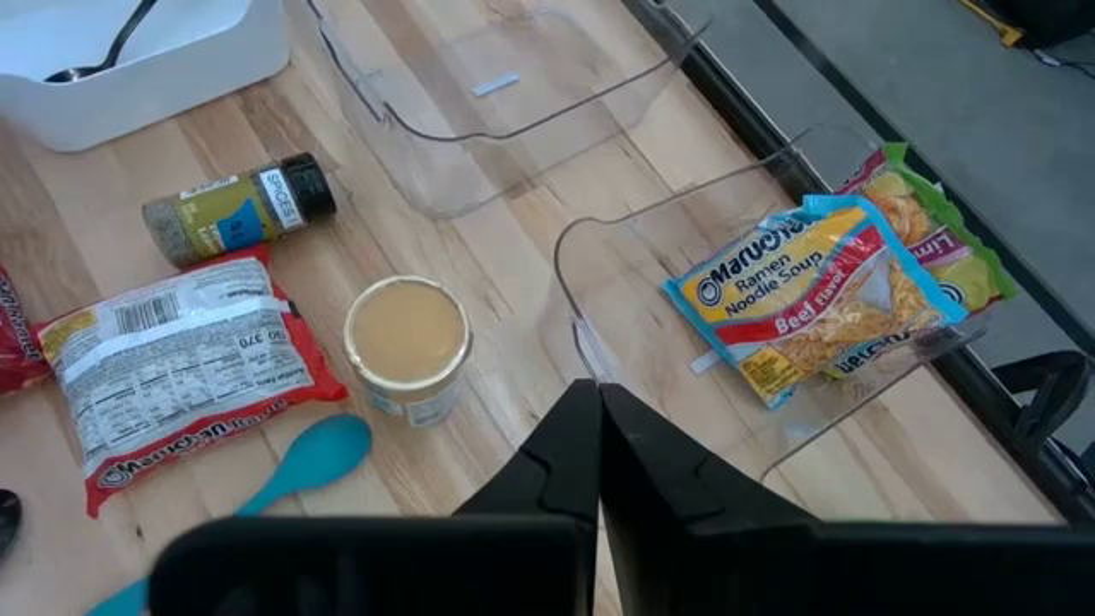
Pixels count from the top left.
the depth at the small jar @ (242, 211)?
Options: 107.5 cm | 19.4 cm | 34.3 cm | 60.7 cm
34.3 cm

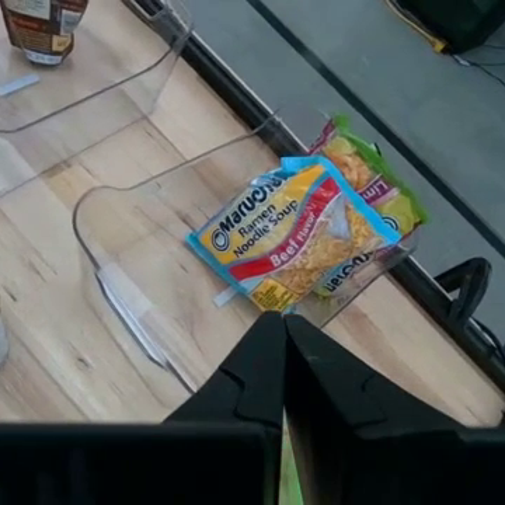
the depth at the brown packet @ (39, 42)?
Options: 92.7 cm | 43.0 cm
43.0 cm

